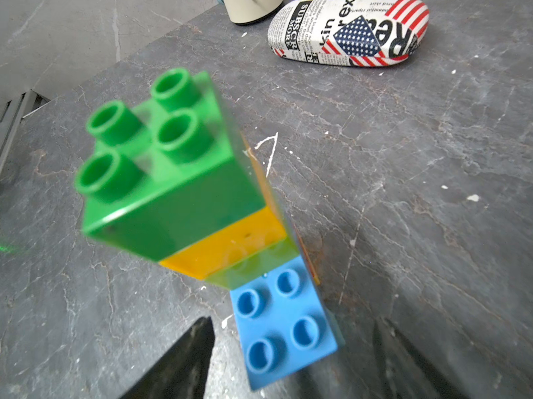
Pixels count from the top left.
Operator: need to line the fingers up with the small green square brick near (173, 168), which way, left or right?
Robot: It's left for the small green square brick near (173, 168).
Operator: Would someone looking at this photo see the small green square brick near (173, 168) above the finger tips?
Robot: Yes.
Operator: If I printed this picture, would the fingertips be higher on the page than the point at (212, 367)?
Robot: Yes.
